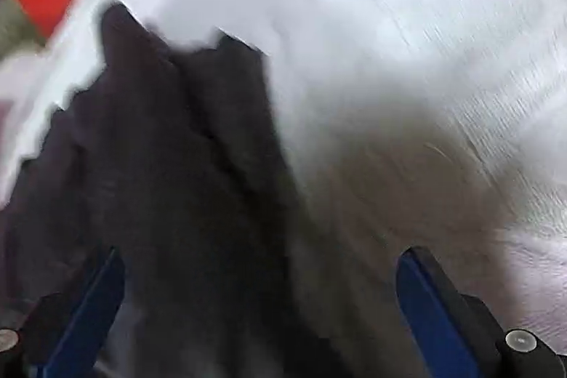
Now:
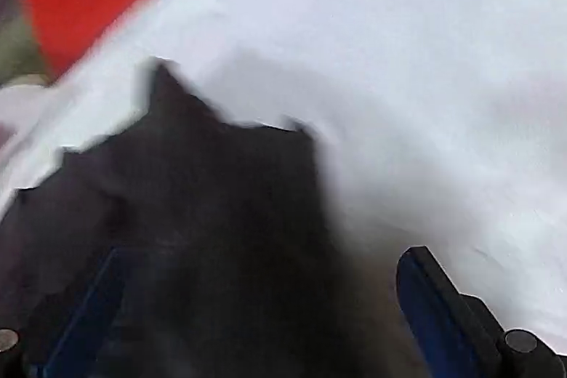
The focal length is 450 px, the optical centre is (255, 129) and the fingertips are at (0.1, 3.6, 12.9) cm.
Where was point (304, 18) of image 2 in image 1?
out of view
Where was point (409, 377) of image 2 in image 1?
[369, 296]
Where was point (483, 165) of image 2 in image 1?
[437, 48]
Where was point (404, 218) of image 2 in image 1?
[351, 117]
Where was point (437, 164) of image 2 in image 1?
[386, 53]
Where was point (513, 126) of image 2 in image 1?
[469, 0]
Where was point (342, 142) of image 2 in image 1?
[285, 44]
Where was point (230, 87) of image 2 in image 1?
[181, 13]
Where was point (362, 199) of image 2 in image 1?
[305, 100]
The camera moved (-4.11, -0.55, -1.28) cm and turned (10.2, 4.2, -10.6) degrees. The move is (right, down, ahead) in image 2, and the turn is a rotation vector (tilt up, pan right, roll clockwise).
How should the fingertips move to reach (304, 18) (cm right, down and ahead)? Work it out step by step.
In image 1: out of view, so can't triangulate
Depth by eye ~ 32.4 cm
Right of the camera ~ 3.6 cm
Down from the camera ~ -8.2 cm
Offset = (right, down, depth) - fingertips = (3.6, -8.2, 32.4) - (0.1, 3.6, 12.9) = (3.5, -11.8, 19.5) cm
If I closed now, would that point be between the fingertips? no
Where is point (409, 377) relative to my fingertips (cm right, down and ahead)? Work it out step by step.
In image 1: (369, 296)
Lens distortion: too large to triangulate
Depth by eye ~ 14.6 cm
Right of the camera ~ 5.9 cm
Down from the camera ~ 9.5 cm
Offset = (right, down, depth) - fingertips = (5.9, 9.5, 14.6) - (0.1, 3.6, 12.9) = (5.8, 5.9, 1.7) cm
If I closed now, would that point be between the fingertips? no
